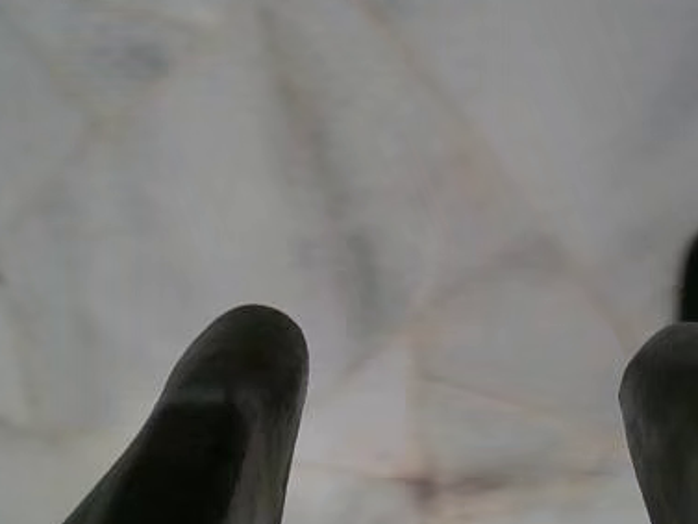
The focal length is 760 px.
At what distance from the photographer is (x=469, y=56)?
0.61m

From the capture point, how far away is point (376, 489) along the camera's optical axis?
2.136 ft

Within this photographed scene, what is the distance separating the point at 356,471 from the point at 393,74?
1.117 ft

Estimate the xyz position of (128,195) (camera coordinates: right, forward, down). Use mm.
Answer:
(-194, 686, -58)

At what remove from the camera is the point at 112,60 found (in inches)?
26.85

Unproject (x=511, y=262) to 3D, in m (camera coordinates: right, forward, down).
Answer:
(0.135, 0.614, 0.000)

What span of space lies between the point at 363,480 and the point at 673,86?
0.42m

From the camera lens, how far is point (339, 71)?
637 mm

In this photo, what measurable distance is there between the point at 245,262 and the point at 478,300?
20.5 cm

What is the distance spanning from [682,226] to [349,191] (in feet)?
0.90

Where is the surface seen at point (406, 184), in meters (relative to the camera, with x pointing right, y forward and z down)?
(0.048, 0.630, -0.064)

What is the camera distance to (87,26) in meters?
0.69

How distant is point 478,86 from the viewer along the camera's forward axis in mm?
613

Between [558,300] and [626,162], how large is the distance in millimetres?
124

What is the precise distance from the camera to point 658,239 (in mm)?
589

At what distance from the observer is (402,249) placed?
63.3 cm

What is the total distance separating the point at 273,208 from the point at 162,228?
0.340ft

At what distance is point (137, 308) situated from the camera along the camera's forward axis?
0.69 metres
